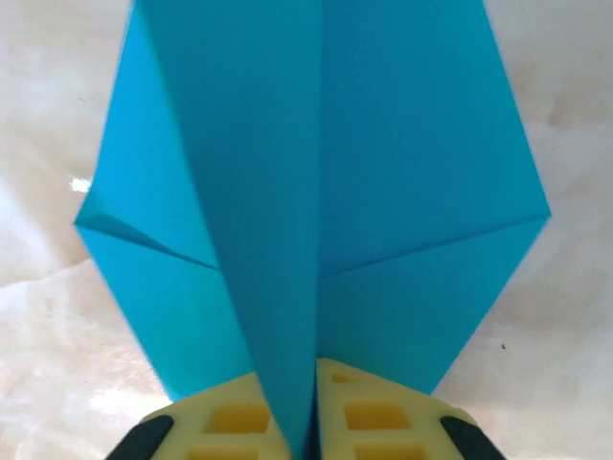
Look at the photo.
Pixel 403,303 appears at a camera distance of 87mm.
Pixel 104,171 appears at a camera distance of 83mm.
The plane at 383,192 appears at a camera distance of 82mm.
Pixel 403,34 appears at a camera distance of 75mm.
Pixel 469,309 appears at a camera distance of 87mm.
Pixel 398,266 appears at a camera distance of 85mm.
